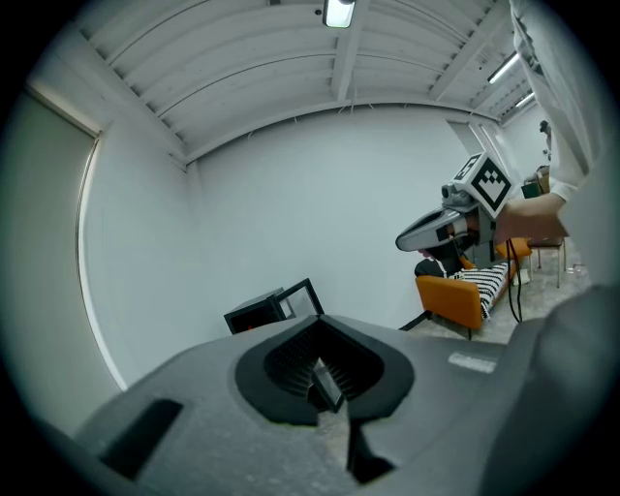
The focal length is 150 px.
Measured from the camera, the spot at pixel (256,214) is 1.39 metres away.
The spot at pixel (210,196) lies at roughly 1.38 metres from the camera.
The distance from the camera to the spot at pixel (358,218) is 1.43 metres.
The spot at pixel (422,205) and the spot at pixel (379,221) sit about 0.66 metres from each other.
The distance between the lens and the spot at pixel (279,266) is 1.35 metres.
